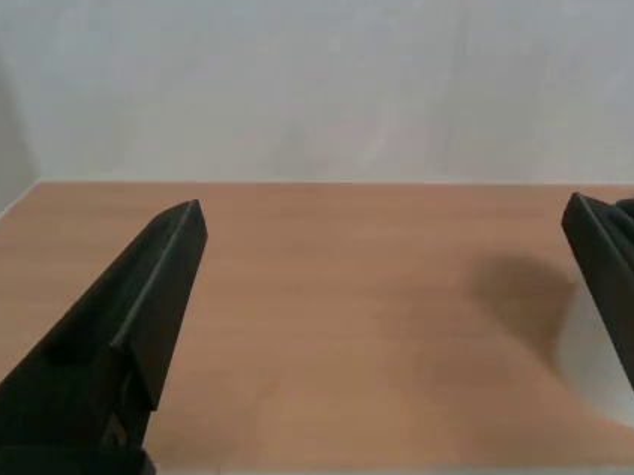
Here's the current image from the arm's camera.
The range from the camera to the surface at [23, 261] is 73.0 cm.
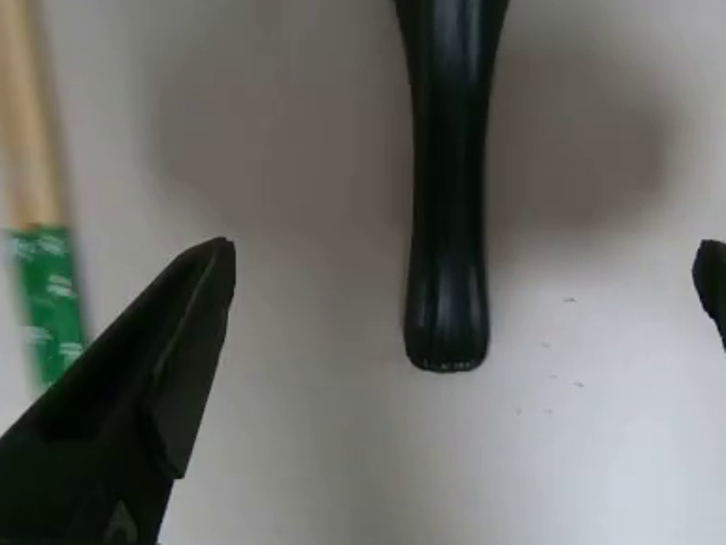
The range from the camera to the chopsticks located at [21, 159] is 16.2 cm.
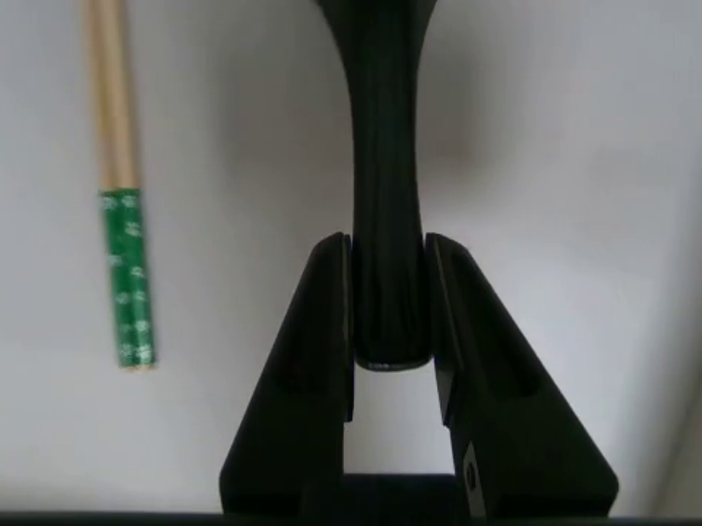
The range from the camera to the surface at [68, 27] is 17.4 cm.
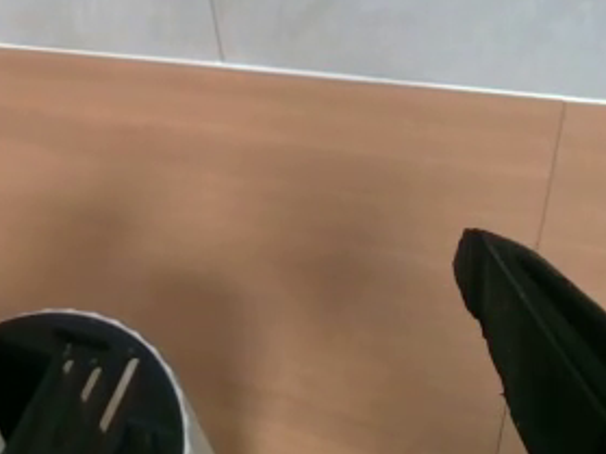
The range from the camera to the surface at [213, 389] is 53.6 cm.
